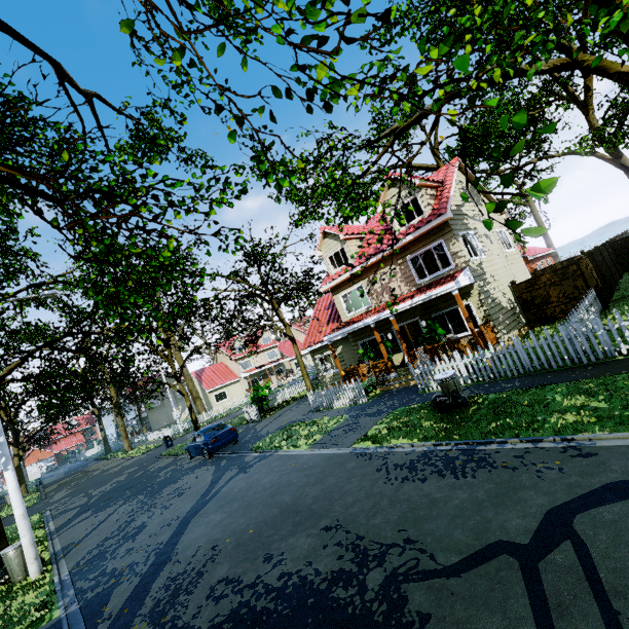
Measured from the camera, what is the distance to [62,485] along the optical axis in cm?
3250

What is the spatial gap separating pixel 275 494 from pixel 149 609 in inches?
138

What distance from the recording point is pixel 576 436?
590cm

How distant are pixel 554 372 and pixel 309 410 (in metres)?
12.3

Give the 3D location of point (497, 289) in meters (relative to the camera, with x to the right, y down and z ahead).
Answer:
(8.59, -1.17, 15.33)

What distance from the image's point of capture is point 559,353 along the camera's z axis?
10415 millimetres

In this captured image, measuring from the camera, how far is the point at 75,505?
62.4ft

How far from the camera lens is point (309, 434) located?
1308 cm

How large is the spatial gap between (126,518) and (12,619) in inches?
198

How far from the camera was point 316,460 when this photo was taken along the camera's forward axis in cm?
1025

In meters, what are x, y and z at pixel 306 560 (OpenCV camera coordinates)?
(-0.13, 4.08, 5.48)

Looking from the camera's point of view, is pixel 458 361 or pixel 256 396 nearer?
pixel 458 361

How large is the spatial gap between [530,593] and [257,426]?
18.6m

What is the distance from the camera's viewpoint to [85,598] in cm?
731

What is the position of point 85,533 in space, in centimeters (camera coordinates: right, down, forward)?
(-847, 813, 1232)

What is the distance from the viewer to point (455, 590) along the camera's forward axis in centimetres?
383

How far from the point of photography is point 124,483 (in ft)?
64.4

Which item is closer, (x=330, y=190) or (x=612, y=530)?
(x=612, y=530)

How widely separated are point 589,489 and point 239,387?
47844 mm

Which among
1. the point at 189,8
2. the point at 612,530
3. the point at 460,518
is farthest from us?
the point at 189,8

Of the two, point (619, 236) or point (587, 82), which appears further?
point (619, 236)

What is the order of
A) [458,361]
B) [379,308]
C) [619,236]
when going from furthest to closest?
[619,236] > [379,308] > [458,361]

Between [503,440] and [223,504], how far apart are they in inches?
304
